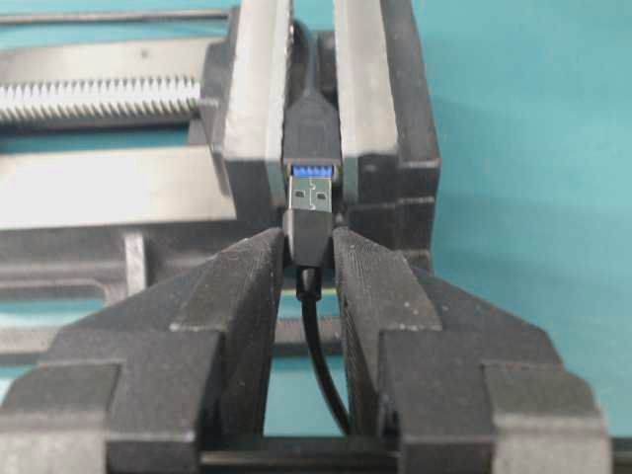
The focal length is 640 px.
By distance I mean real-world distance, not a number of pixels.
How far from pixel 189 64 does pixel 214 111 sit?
75mm

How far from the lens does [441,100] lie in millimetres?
323

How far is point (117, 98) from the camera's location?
0.25 meters

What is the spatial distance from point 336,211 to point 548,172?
0.370 feet

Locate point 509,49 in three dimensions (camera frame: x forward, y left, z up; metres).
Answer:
(0.351, -0.108, 0.107)

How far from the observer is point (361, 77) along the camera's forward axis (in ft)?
0.74

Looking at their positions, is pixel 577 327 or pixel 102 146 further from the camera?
pixel 102 146

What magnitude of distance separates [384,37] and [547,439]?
0.668 ft

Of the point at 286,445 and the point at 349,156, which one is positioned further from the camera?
the point at 349,156

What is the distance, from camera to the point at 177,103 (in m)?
0.25

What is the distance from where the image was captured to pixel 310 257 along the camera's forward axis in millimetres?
167

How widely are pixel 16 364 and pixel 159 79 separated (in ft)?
0.40

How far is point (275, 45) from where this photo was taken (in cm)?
24.3

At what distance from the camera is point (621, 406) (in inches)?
8.05

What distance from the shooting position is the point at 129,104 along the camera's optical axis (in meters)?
0.26

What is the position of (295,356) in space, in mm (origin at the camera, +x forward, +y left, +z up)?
(224, 6, -39)

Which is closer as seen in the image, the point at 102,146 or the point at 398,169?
the point at 398,169
